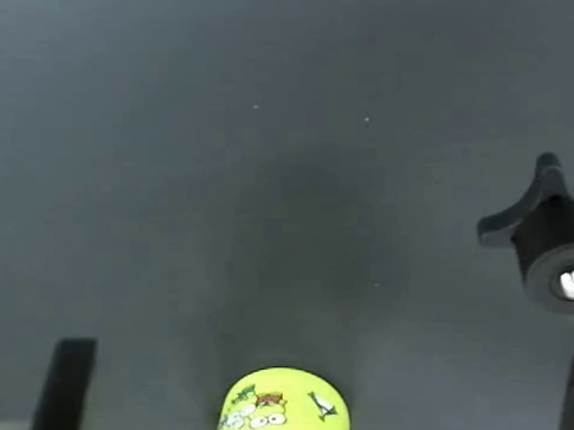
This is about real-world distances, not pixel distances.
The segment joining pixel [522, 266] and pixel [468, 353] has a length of 12.1 in.
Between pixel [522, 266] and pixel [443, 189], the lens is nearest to pixel [522, 266].
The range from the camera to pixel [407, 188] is 19.9 in.
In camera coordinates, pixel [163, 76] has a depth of 19.1 in.
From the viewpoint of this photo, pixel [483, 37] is 18.2 in away.
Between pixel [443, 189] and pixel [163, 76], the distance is 6.6 in.
